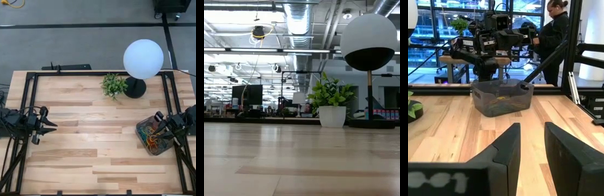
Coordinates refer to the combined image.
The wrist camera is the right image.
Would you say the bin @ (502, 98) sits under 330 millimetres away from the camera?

no

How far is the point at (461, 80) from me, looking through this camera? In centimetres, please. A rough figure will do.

284 centimetres

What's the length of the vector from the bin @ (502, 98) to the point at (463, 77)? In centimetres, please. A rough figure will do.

251 centimetres

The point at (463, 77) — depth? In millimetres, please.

2949 millimetres

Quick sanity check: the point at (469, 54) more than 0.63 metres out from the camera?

yes

